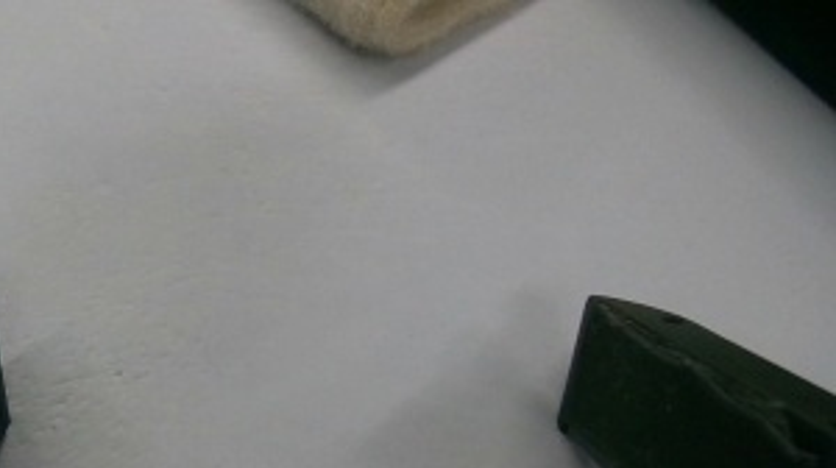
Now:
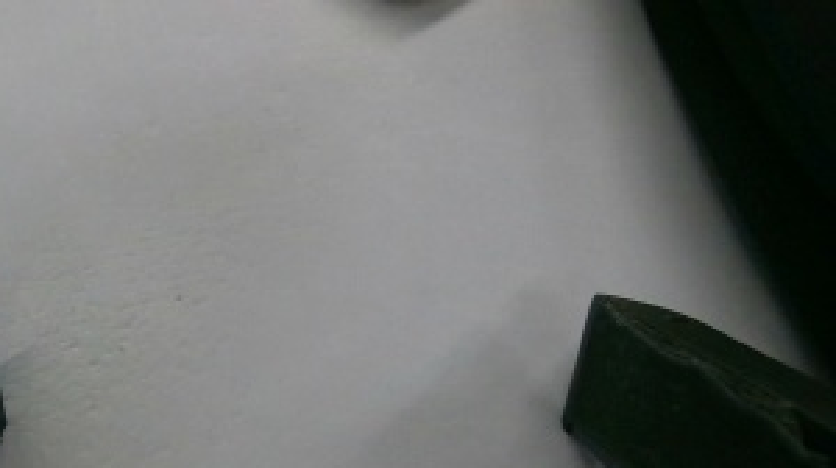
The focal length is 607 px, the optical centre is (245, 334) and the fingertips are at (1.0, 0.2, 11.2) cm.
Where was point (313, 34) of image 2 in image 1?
[280, 90]
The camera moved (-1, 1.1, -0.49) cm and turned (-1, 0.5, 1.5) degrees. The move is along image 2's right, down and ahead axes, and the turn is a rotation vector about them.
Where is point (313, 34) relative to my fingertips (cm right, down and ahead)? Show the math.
Same point in image 1: (280, 90)
Lens distortion: small
With the camera's turn undone = (280, 90) rotated by (1, -0.5, -1.5) degrees = (268, 77)
Parallax in x = 268 - 313 = -45 px
Pixels from centre = 268 - 245 = 23 px
Depth = (focal length * move right - pixels from centre * move ahead) / parallax = (607 * (-1) - 23 * (-0.49)) / (-45) = (-607 - (-11.27)) / (-45) = -595.73 / (-45) = 13.2 cm
Right of the camera = (x - centre x) * depth / focal length = (313 - 245) * 13.2 / 607 = 1.5 cm
Down from the camera = (y - centre y) * depth / focal length = (34 - 334) * 13.2 / 607 = -6.5 cm
From the fingertips = (right, down, depth) - fingertips = (1.5, -6.5, 13.2) - (1.0, 0.2, 11.2) = (0.5, -6.7, 2.0) cm
Is that point where the fingertips would close? no
